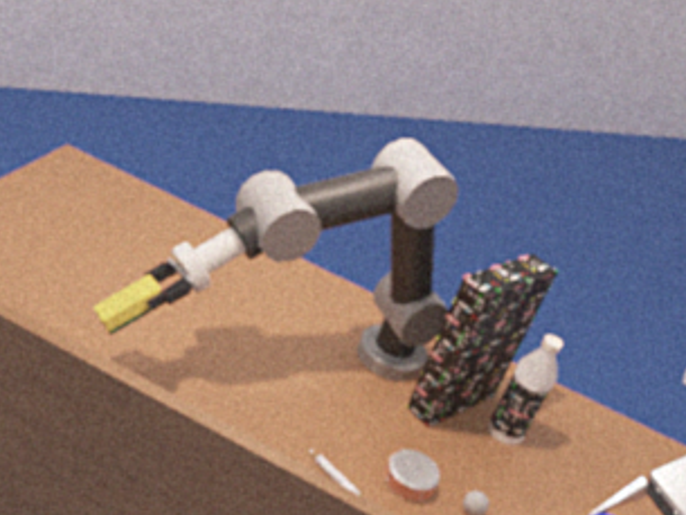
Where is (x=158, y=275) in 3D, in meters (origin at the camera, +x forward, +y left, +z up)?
(1.453, 0.285, -0.028)

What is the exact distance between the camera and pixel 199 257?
1.421m

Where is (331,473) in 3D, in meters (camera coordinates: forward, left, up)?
(1.470, 0.018, -0.340)

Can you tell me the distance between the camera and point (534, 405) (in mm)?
1624

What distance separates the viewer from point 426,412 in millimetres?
1639

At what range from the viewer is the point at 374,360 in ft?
5.628

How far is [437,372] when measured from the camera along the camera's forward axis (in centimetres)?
160.2

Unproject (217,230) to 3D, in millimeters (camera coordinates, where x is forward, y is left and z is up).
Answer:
(1981, 265, 55)

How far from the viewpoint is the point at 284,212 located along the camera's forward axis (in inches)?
55.44

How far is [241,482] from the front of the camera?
106.9 cm

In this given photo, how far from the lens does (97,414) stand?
1117 mm

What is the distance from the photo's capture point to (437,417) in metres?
1.642
